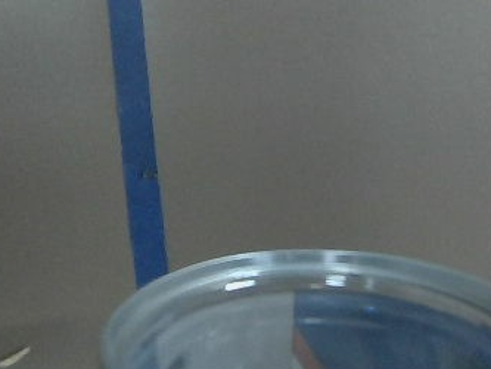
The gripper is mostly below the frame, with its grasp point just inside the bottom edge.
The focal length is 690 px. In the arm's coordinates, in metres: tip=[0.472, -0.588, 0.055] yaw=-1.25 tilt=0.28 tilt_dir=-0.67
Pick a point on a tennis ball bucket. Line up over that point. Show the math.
Tennis ball bucket: pixel (269, 360)
Spot straight below the gripper: (269, 316)
Offset right in the picture ≈ -0.001 m
Offset up in the picture ≈ -0.013 m
Picture right, in the arm's axes = (cos(yaw), sin(yaw)) = (cos(-1.25), sin(-1.25)) = (0.315, -0.949)
Picture up, in the arm's axes = (-sin(yaw), cos(yaw)) = (0.949, 0.315)
Move = offset right * picture right + offset up * picture up = -0.001 * (0.315, -0.949) + (-0.013) * (0.949, 0.315) = (-0.013, -0.003) m
New position = tip + move = (0.472, -0.588) + (-0.013, -0.003) = (0.459, -0.591) m
Length of the move = sqrt((-0.013)^2 + (-0.003)^2) = 0.013 m
Lined up already (within 0.02 m)? 0.013 < 0.02, so yes
